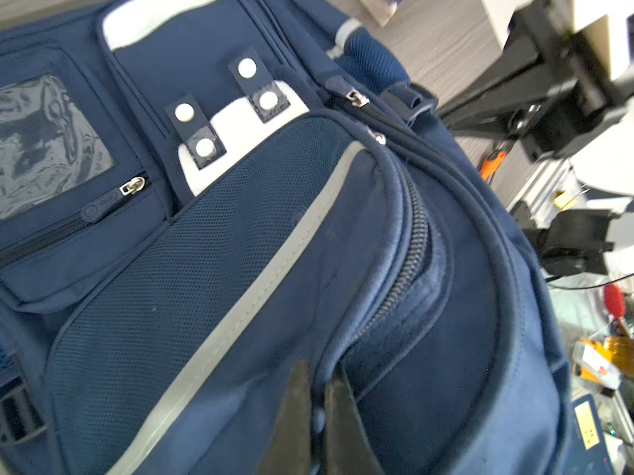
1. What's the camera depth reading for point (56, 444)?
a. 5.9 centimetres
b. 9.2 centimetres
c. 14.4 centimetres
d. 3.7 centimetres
c
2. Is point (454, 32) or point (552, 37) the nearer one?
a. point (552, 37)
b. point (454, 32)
a
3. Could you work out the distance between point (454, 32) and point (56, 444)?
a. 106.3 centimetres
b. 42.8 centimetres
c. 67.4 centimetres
c
